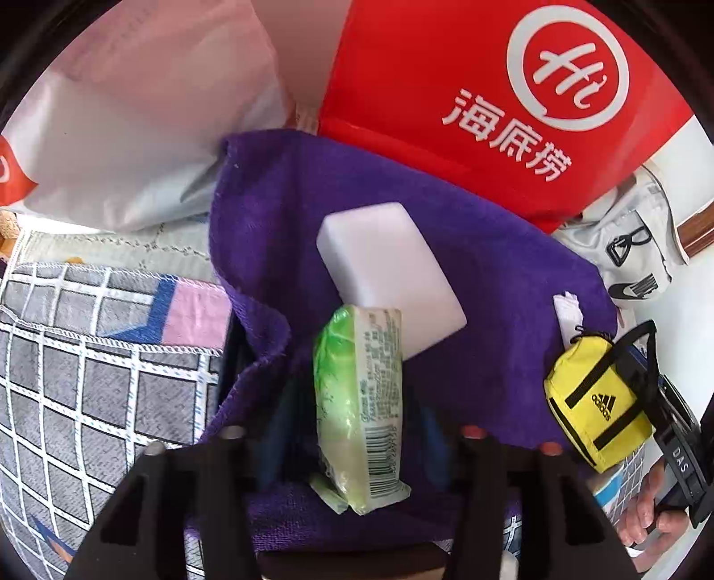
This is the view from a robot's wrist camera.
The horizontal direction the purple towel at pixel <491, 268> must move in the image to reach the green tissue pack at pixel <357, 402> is left.
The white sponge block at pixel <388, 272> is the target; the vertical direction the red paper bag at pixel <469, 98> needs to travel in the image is down.
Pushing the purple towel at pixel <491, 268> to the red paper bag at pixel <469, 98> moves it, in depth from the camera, closer
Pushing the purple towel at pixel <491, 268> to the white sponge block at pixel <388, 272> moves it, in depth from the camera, closer
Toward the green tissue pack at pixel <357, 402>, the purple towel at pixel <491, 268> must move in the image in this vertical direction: down.
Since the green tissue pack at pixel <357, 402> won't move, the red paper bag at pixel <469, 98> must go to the left in the image to meet it.
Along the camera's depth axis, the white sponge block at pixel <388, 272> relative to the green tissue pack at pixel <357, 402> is farther.
